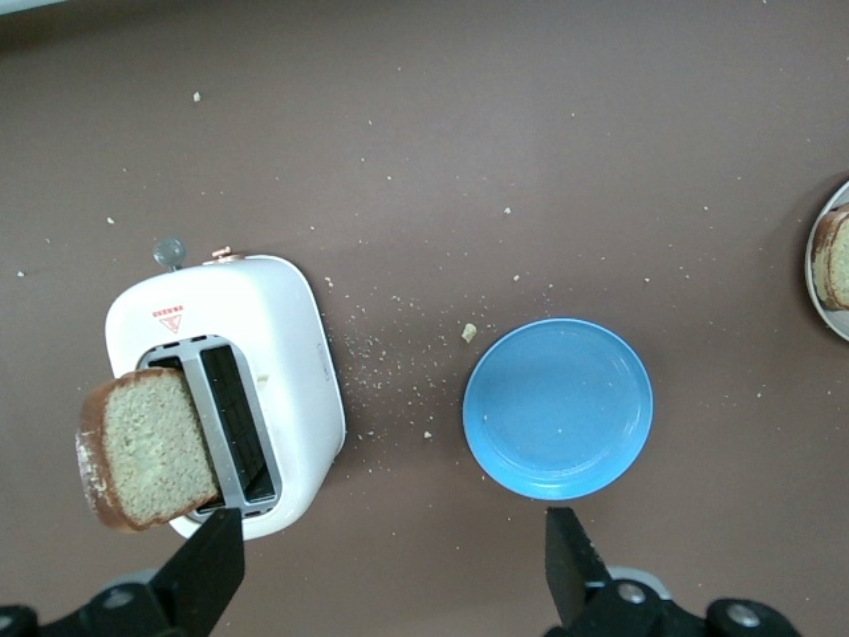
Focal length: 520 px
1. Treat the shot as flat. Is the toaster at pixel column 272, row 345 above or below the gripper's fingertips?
In the shot, the toaster at pixel column 272, row 345 is above the gripper's fingertips.
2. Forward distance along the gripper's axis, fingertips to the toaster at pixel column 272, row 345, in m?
0.231 m in the pointing direction.
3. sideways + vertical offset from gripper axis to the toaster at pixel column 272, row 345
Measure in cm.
You'd move 11.0 cm to the left and 2.6 cm up.
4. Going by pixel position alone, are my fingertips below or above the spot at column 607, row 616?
The fingertips appear above the spot at column 607, row 616 in the photo.
